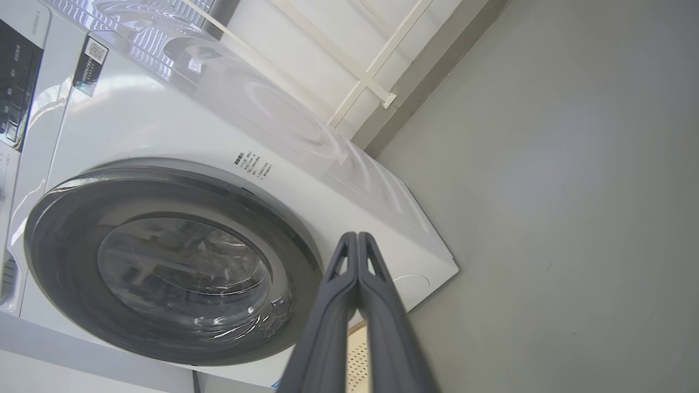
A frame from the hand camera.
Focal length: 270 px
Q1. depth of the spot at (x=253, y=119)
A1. About 38.8 centimeters.

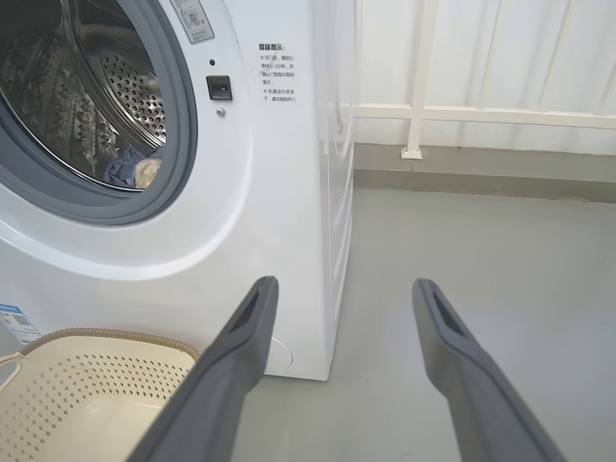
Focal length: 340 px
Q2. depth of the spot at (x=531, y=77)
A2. About 94.7 centimeters.

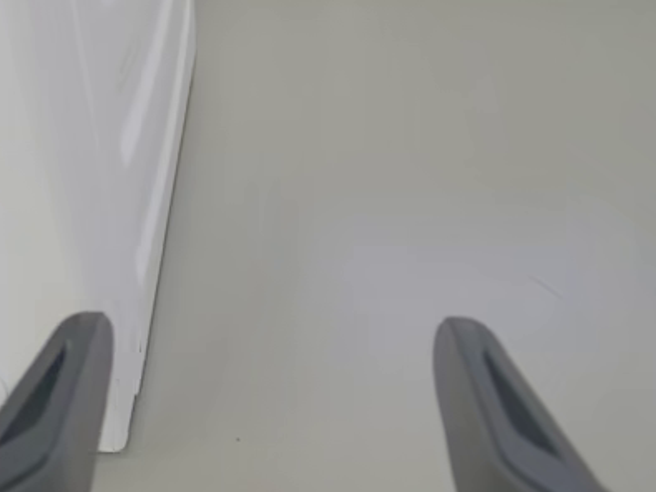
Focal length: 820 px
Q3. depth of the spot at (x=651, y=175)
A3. About 66.1 centimeters.

